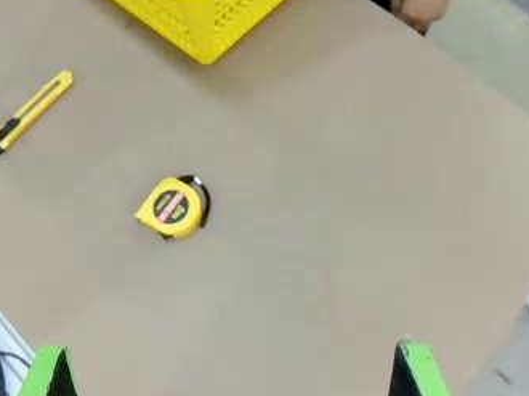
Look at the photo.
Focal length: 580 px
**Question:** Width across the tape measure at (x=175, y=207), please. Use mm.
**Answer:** 73

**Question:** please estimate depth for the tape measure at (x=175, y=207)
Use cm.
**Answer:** 61.1

